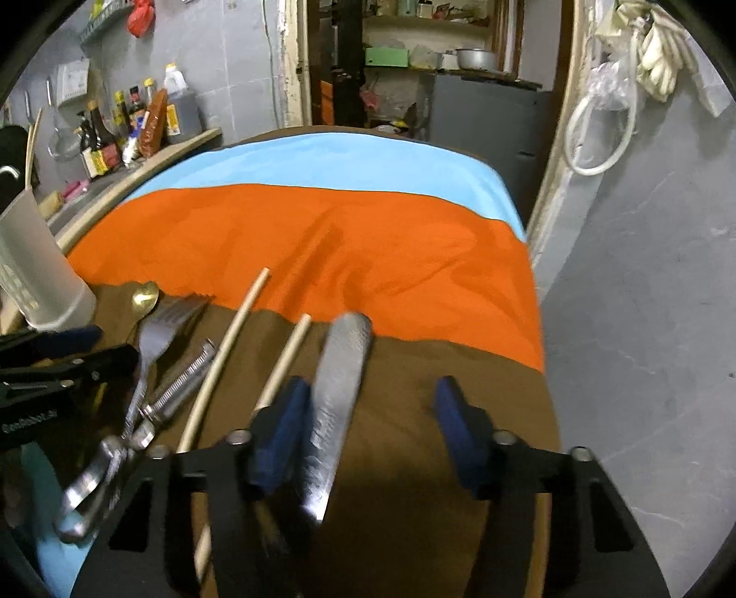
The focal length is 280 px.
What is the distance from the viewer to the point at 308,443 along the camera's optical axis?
0.102 metres

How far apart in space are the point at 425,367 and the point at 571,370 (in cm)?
76.8

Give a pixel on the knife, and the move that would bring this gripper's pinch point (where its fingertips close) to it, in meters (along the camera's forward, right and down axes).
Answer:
[343, 368], offset (-0.004, -0.013, -0.011)

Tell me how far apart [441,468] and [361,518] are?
0.127ft

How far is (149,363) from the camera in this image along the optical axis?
4.44 inches

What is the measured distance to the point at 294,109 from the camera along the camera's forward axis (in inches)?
22.41

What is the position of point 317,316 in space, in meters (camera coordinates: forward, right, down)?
(0.153, -0.029, 0.003)

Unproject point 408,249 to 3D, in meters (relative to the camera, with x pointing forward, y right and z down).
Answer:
(0.193, 0.027, -0.043)

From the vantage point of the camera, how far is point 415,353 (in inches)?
5.54

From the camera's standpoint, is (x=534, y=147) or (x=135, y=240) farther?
(x=534, y=147)

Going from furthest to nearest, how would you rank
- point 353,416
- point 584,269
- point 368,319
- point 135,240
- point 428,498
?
point 584,269
point 135,240
point 368,319
point 353,416
point 428,498

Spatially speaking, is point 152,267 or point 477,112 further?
point 477,112

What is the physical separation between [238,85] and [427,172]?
639mm

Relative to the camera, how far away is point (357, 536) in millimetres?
81

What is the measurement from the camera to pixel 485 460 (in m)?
0.069

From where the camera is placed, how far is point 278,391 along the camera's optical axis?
4.77 inches

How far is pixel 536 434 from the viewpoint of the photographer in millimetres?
116

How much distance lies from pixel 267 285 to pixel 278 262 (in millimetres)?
22
